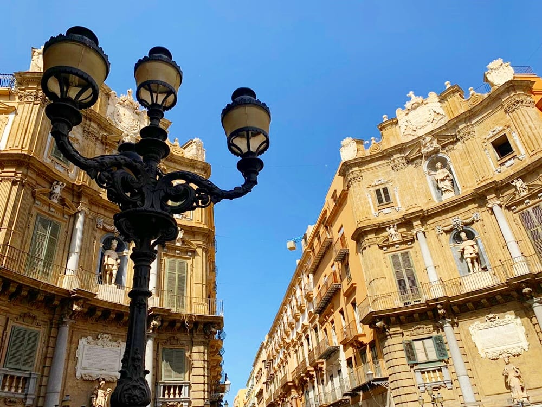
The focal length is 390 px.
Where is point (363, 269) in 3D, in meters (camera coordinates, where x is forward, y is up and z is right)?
(21.97, -3.71, 5.17)

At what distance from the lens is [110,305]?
1497 centimetres

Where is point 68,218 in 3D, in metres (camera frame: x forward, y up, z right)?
(16.11, -0.61, -8.30)

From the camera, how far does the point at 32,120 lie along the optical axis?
1591 centimetres

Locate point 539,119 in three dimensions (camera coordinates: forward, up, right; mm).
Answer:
(18828, 4014, 12846)

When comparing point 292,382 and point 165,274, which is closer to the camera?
point 165,274

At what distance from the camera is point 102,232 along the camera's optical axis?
17.1m

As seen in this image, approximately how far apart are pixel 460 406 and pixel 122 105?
70.2 ft

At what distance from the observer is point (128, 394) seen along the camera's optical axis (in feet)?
11.4

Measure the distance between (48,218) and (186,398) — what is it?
29.1 feet

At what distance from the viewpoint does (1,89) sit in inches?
651

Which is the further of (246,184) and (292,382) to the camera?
(292,382)

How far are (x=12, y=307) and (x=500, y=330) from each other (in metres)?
19.3

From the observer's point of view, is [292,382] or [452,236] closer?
[452,236]

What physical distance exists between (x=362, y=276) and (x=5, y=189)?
17385 mm

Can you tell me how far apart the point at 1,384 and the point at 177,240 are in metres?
8.66

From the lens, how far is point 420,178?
73.2 ft

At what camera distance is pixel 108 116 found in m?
19.5

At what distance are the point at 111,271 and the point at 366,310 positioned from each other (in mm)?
12784

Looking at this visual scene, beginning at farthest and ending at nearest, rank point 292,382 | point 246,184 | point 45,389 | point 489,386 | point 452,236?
point 292,382 → point 452,236 → point 489,386 → point 45,389 → point 246,184

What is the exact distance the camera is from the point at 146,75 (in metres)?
5.19

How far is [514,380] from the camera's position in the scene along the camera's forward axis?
16000mm

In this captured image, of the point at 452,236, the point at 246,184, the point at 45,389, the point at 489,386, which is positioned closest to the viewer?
the point at 246,184
